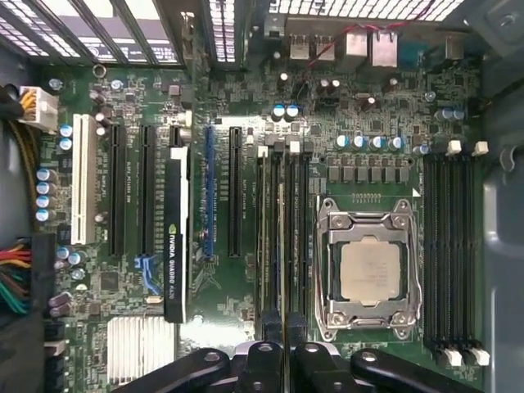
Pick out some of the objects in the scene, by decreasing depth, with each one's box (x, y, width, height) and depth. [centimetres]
1. black PCI slot: [423, 155, 59, 205]; 24.0 cm
2. black RAM slot: [463, 160, 14, 180]; 23.7 cm
3. black RAM slot: [437, 160, 15, 183]; 23.7 cm
4. black RAM slot: [423, 157, 14, 194]; 23.5 cm
5. green motherboard: [42, 60, 441, 333]; 23.4 cm
6. black RAM slot: [254, 158, 13, 179]; 22.9 cm
7. black RAM slot: [228, 127, 15, 130]; 22.7 cm
8. black RAM slot: [297, 154, 13, 164]; 22.5 cm
9. black RAM slot: [268, 151, 14, 158]; 22.1 cm
10. black PCI slot: [138, 125, 18, 131]; 22.0 cm
11. blue PCI slot: [203, 126, 12, 131]; 21.9 cm
12. black PCI slot: [108, 124, 19, 132]; 21.8 cm
13. white metal heatsink: [107, 317, 68, 68]; 21.4 cm
14. white PCI slot: [71, 114, 26, 131]; 21.0 cm
15. white metal heatsink: [20, 86, 38, 48]; 20.5 cm

